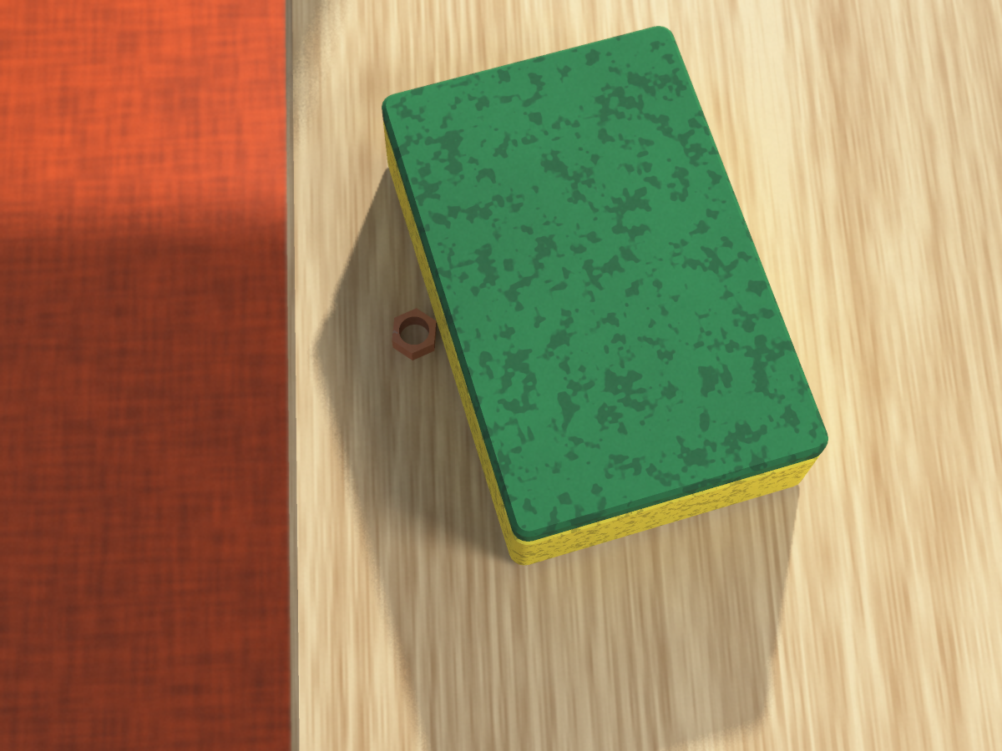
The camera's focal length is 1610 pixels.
1. Is the nut at (414, 320) in front of point (73, 657), as seen from the camera?
yes
2. Work out how far the sponge at (598, 294) is from the nut at (414, 320).
My estimate is 48mm.
3. How much distance separates the camera from the sponge at (598, 294)?
Roughly 345mm from the viewpoint.
4. Next, the distance between point (73, 657) and point (998, 212).
The distance is about 792mm.
5. Along the viewing direction, how far away is point (349, 312)?
It's about 374mm away.
6. Next, the distance between point (349, 312) and point (559, 209).
The distance is about 57mm.
7. How far is point (998, 212) from me, looking through this camera?
Approximately 386mm.
